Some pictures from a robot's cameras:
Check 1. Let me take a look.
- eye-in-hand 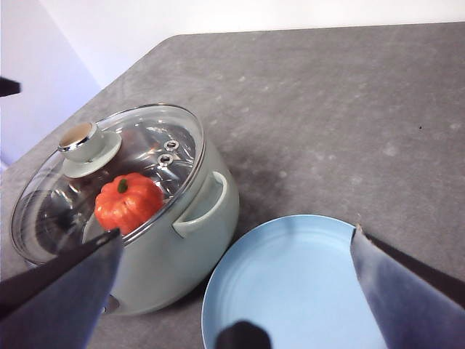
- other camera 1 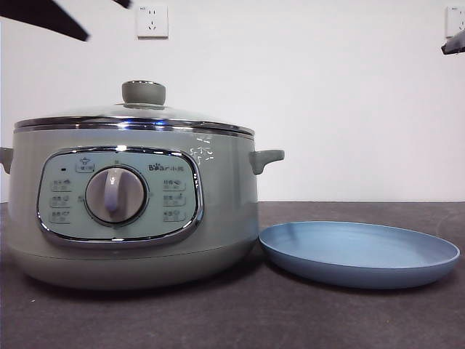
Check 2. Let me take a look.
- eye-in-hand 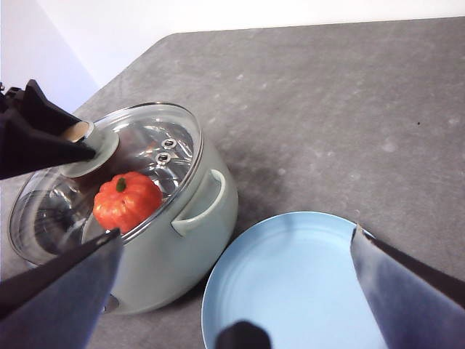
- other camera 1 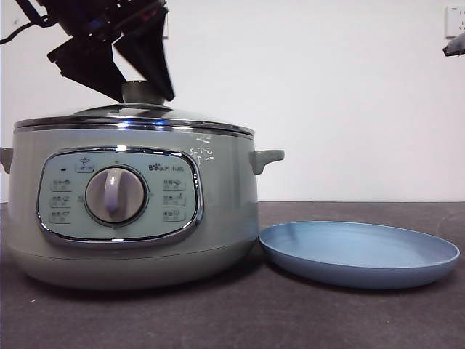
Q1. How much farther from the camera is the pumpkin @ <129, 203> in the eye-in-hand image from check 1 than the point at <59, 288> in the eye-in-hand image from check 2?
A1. 299 mm

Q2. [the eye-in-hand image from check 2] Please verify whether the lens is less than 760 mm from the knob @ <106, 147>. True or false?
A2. true

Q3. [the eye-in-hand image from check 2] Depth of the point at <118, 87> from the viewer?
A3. 888 mm

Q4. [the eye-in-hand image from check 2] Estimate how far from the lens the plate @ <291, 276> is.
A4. 361 mm

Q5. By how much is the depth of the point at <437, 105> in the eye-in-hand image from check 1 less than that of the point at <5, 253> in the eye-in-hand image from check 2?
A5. 101 mm

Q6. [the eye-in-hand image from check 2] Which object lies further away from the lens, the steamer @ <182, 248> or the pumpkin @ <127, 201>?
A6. the pumpkin

